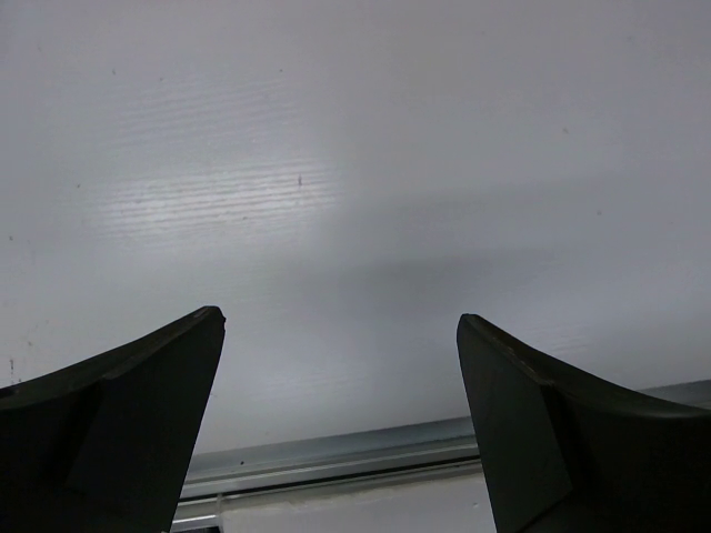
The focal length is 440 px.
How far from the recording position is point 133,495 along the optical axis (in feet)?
0.31

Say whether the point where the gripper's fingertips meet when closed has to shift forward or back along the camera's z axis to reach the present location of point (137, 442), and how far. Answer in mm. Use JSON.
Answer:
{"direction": "back", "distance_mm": 55}

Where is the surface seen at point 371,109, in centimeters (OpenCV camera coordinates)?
(1.1, -10.7, 29.0)

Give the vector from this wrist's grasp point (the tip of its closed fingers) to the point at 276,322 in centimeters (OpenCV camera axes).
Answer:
(-4.9, 2.0, 15.6)

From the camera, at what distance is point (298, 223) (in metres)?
0.30

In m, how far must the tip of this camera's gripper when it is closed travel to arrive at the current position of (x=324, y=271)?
0.15

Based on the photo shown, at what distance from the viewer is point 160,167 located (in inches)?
11.38

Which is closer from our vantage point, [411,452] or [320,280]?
[320,280]

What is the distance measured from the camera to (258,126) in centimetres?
28.9

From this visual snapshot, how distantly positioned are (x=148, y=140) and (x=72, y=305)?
125 millimetres

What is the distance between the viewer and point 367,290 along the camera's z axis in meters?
0.30

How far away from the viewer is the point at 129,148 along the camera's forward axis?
28.7 centimetres

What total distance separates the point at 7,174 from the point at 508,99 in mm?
338

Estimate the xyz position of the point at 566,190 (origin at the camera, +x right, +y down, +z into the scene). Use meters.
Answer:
(0.147, -0.056, 0.303)

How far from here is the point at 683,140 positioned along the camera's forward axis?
302 mm

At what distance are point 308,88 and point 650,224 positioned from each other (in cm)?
25.8

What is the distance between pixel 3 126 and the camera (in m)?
0.28

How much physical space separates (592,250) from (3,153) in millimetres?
406

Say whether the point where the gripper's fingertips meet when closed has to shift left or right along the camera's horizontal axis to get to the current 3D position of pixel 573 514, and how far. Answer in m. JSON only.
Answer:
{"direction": "right", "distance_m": 0.043}

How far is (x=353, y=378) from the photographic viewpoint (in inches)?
12.30

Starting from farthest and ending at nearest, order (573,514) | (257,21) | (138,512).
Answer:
(257,21), (138,512), (573,514)

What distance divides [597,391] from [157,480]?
9.9 cm

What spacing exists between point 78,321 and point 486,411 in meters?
0.29

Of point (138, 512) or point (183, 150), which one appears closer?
point (138, 512)

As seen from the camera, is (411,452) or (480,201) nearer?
(480,201)

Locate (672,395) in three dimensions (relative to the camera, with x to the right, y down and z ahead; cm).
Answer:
(24.0, 9.5, 32.6)

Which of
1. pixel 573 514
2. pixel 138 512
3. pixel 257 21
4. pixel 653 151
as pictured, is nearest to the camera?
pixel 573 514
